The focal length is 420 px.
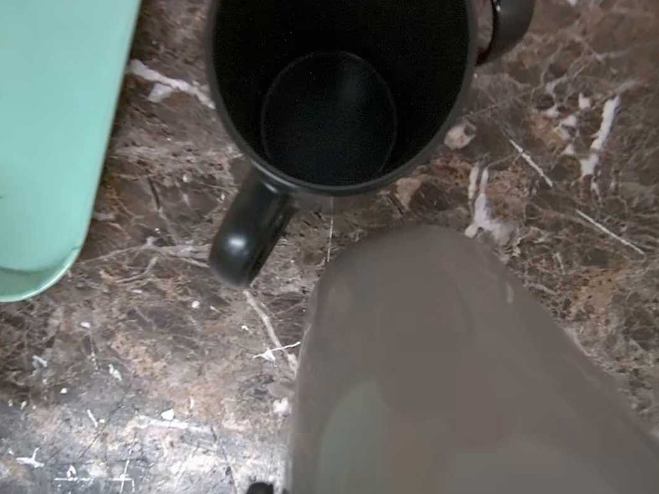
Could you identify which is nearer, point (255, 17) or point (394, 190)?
point (255, 17)

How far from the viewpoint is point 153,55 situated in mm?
216

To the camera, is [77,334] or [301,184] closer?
[301,184]

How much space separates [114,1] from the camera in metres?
0.21

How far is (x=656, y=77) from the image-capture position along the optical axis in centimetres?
22.7

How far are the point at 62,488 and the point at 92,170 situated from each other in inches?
6.43

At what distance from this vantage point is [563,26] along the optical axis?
0.22 metres

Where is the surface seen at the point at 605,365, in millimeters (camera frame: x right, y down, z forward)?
(140, 58, 227)

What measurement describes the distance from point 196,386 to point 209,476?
0.05 meters

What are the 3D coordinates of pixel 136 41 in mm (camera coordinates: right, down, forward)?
(-101, -100, 216)

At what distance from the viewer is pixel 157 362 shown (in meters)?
0.22

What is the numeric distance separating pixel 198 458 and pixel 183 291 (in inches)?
3.36

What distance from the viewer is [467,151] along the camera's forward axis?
0.733ft

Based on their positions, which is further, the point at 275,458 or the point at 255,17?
the point at 275,458

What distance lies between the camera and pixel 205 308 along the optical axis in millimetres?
219

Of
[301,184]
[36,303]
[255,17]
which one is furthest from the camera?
[36,303]

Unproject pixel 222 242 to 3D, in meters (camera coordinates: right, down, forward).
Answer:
(-0.038, -0.001, 0.144)

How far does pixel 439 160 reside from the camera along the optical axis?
0.22 metres

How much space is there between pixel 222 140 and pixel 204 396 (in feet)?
0.42

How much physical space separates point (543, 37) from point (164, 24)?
192 millimetres

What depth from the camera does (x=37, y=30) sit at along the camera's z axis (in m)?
0.21

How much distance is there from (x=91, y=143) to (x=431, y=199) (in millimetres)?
177

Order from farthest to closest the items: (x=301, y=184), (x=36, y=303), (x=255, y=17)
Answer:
(x=36, y=303) → (x=255, y=17) → (x=301, y=184)
